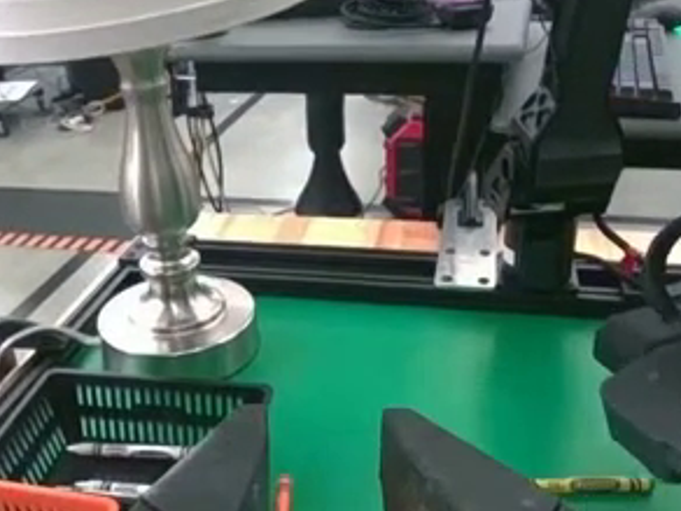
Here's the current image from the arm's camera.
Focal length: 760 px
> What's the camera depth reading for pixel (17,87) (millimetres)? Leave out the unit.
4350
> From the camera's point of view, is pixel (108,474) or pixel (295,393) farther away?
pixel (295,393)
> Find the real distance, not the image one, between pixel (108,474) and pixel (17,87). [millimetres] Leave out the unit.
4421
